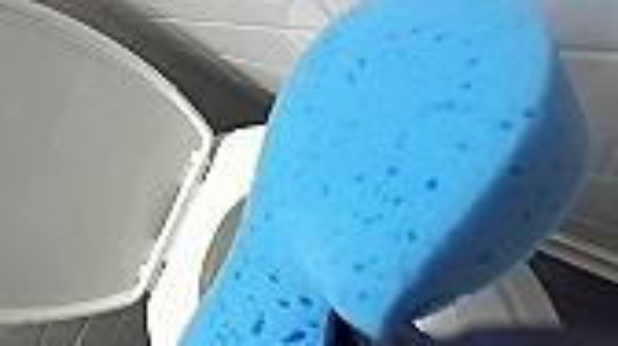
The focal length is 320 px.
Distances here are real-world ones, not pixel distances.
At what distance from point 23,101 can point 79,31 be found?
0.10 meters

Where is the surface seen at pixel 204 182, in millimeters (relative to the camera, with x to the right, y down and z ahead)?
(-146, 10, 486)

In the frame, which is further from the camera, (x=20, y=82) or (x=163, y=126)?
(x=163, y=126)

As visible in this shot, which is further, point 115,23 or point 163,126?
point 115,23

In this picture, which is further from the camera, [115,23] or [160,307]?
[115,23]

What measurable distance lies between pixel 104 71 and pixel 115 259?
0.842ft

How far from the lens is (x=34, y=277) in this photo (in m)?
0.40

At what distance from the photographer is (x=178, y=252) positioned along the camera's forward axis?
47.3cm

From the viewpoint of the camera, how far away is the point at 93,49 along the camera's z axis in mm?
388

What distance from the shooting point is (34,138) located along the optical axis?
0.38 m

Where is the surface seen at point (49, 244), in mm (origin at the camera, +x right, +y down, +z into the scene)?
(-319, 88, 406)

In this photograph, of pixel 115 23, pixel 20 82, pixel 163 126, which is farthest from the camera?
pixel 115 23

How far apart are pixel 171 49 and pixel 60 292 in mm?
507

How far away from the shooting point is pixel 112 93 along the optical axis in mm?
412

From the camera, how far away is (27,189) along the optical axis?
1.262 feet

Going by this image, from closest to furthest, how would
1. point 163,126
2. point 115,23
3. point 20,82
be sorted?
point 20,82 → point 163,126 → point 115,23

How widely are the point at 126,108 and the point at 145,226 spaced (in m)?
0.17

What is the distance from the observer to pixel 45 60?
1.200 feet

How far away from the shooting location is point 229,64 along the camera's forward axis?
0.59 meters

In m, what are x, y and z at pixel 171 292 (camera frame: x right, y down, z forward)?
(-0.186, 0.168, 0.460)

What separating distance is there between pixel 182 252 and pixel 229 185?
12.2 centimetres

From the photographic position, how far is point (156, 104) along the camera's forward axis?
445 mm

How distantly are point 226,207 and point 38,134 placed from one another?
24.0 cm
